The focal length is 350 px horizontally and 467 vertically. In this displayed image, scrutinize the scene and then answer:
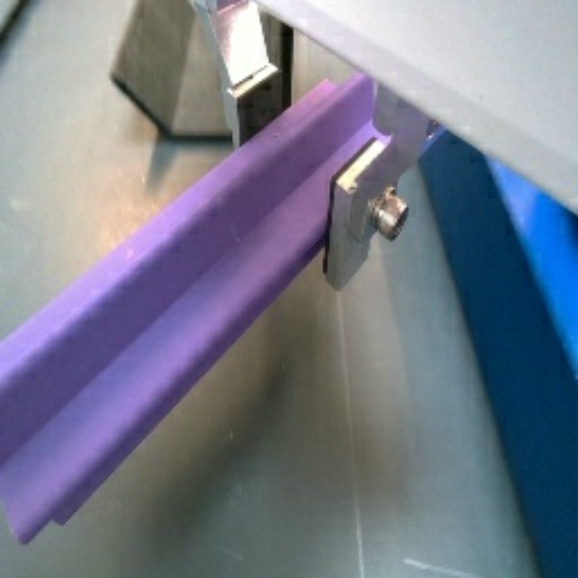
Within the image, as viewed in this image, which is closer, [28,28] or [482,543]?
[482,543]

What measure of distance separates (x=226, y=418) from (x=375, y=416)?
0.07 meters

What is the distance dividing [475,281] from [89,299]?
162 mm

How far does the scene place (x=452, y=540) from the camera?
136mm

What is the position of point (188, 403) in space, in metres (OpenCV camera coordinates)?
(-0.042, 0.039, 0.159)

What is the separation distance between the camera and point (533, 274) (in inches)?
5.13

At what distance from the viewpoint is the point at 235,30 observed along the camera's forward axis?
0.12 metres

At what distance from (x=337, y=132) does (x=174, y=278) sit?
79mm

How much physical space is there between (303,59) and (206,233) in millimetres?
205

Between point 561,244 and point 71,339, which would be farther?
point 561,244

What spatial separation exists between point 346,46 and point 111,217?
0.18 metres

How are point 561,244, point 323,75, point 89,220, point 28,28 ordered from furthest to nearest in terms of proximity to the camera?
1. point 28,28
2. point 323,75
3. point 89,220
4. point 561,244

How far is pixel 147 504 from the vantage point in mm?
141

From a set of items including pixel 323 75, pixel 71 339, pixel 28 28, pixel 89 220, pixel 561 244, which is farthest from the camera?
pixel 28 28

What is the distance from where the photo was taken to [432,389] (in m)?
0.16

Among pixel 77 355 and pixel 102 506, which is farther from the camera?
pixel 102 506

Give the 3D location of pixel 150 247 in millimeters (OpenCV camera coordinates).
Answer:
(-40, -9, 106)

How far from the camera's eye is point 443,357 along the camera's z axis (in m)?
0.17

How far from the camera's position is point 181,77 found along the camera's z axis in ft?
0.82

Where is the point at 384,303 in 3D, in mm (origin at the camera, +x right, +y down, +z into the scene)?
(53, 6, 182)

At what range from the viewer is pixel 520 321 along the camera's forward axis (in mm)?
138

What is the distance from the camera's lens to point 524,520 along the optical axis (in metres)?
0.14

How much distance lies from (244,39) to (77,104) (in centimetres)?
18.4
